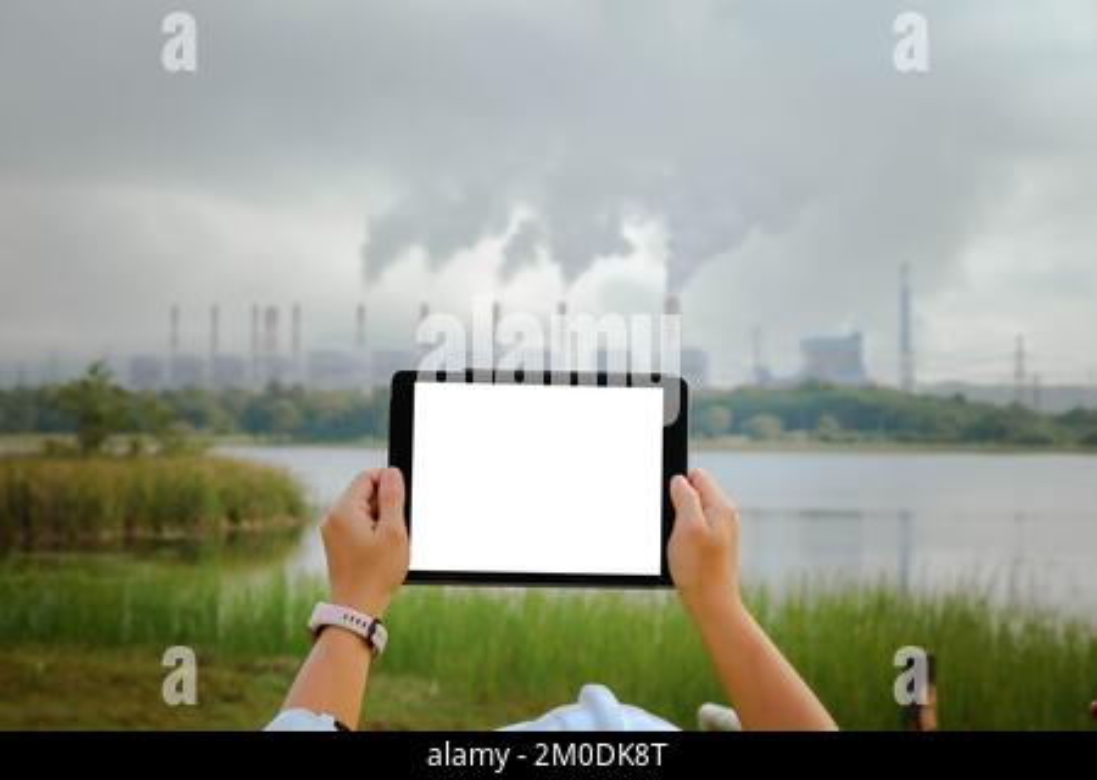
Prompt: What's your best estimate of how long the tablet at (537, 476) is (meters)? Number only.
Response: 0.24

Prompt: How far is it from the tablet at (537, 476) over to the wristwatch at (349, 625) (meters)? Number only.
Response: 0.25

